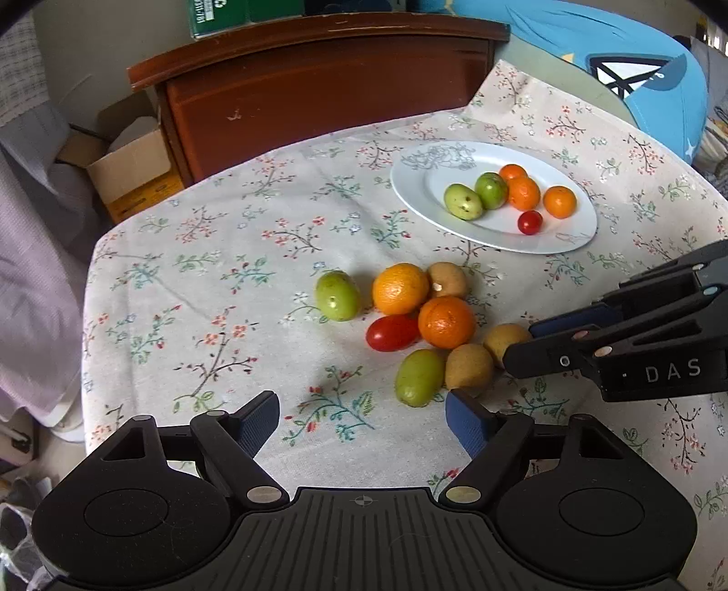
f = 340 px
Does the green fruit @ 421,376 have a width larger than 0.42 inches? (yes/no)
yes
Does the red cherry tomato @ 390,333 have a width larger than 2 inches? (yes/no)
no
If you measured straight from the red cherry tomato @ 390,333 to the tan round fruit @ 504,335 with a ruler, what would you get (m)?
~0.063 meters
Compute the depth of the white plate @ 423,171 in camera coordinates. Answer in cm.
~31.2 centimeters
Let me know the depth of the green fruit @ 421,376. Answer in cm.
~16.5 centimeters
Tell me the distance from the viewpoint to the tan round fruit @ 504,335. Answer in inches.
~6.9 inches
